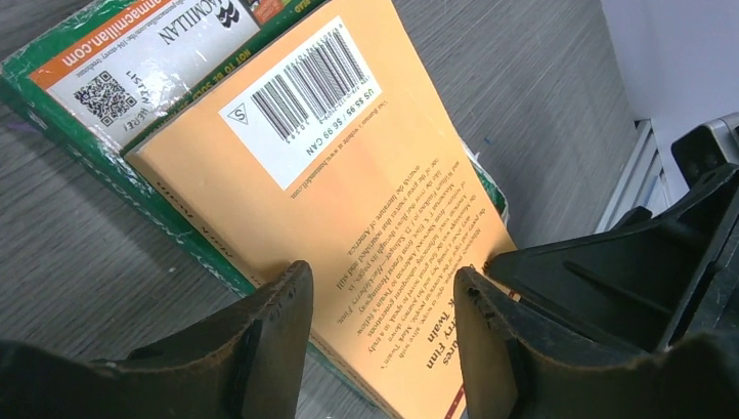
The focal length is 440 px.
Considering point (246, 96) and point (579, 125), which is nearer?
point (246, 96)

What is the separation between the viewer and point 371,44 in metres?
0.167

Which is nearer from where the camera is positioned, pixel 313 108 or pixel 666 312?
pixel 313 108

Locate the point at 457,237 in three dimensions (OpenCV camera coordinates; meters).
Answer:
(0.040, 0.013, 0.201)

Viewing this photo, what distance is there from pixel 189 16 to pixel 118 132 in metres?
0.045

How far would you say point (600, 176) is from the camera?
0.415 meters

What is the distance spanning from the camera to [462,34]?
11.02 inches

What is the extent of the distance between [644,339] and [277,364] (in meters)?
0.172

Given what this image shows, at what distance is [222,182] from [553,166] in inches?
11.54

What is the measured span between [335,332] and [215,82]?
9.7 cm

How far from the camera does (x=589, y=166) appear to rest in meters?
0.400

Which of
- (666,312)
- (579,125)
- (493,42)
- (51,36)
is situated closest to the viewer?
(51,36)

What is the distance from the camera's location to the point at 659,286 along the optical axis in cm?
19.5

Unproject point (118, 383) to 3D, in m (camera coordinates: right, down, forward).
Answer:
(-0.026, 0.018, 0.046)

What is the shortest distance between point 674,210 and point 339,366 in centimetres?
16.6

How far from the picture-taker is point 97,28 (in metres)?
0.131

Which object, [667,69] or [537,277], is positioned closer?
[537,277]

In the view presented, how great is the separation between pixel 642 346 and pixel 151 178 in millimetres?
207

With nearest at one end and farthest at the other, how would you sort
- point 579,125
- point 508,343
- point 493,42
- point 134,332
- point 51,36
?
point 508,343
point 51,36
point 134,332
point 493,42
point 579,125

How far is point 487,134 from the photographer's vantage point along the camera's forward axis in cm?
29.6

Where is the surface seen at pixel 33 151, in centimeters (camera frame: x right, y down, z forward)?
(-10.4, -1.8, 14.0)

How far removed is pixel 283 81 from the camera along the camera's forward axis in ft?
0.483

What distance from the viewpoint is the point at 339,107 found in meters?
0.160
